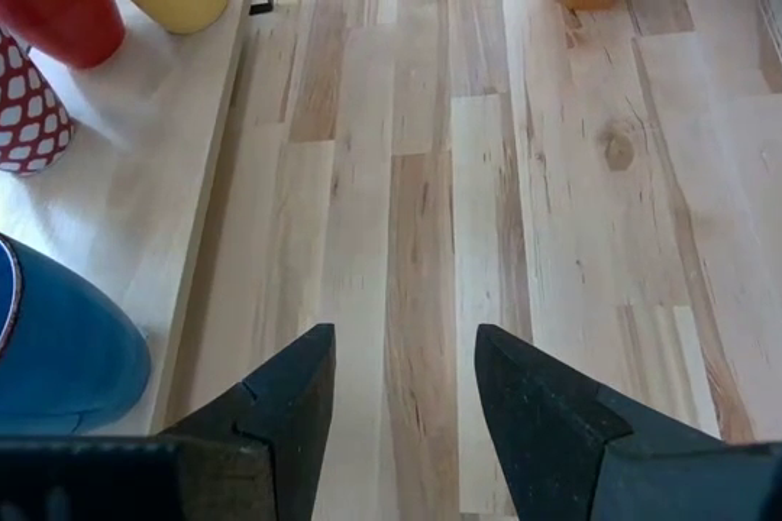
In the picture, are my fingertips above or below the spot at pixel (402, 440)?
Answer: In the picture, the fingertips are above the spot at pixel (402, 440).
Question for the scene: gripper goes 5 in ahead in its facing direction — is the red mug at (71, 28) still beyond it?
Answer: yes
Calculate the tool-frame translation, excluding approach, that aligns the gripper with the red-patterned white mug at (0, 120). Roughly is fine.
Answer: Move the gripper 24 cm left and 4 cm up.
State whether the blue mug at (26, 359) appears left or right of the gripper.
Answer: Left, no doubt.
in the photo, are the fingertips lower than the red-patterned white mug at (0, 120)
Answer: Yes.
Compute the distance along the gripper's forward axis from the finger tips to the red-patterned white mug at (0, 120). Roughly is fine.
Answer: Roughly 21 cm ahead of the tips.
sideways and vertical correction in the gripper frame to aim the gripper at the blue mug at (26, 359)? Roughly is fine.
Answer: The in-plane displacement from the gripper axis to the blue mug at (26, 359) amounts to 14 cm left and 4 cm down.
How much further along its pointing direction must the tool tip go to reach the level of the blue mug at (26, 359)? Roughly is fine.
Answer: 5 cm more.
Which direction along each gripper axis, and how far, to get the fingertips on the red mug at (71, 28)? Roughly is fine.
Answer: In the end effector's own frame, reaching the red mug at (71, 28) takes a move of 23 cm left, 10 cm up and 28 cm forward.
